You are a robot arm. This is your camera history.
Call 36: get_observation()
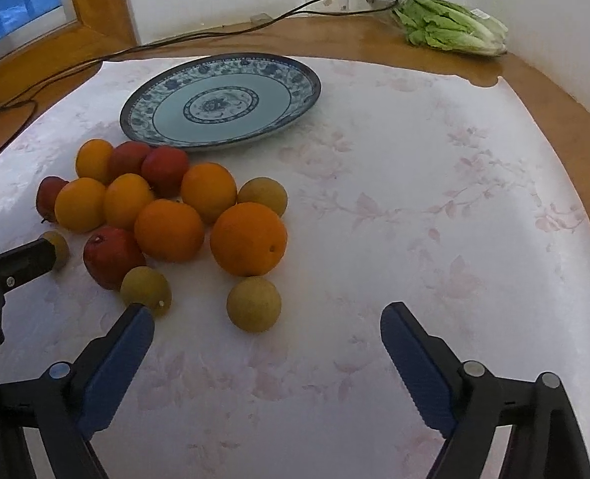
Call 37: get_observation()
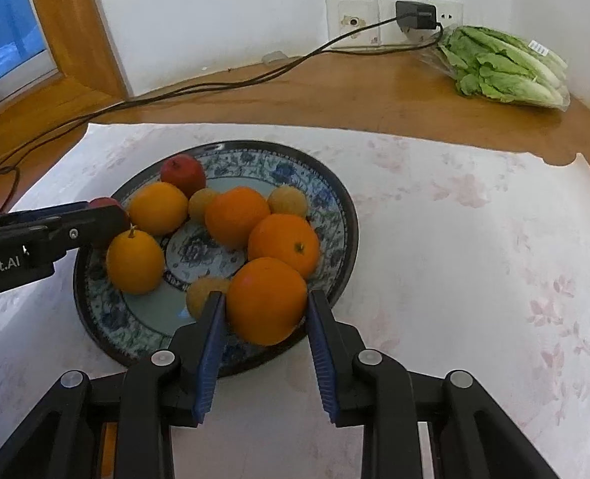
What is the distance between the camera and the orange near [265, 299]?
Approx. 11 centimeters.

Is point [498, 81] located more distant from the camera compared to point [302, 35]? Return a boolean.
False

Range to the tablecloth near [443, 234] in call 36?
Approx. 16 centimeters.

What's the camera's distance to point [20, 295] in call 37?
Approx. 17 centimeters.

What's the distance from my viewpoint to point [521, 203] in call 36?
Approx. 17 centimeters.

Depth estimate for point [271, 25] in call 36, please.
Approx. 44 centimeters.

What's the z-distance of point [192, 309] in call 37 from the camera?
Approx. 14 centimeters.

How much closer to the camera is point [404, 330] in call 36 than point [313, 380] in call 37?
4 centimeters.

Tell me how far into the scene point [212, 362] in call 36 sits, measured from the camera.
Approx. 13 centimeters.

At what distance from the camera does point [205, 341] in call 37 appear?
Approx. 9 centimeters.

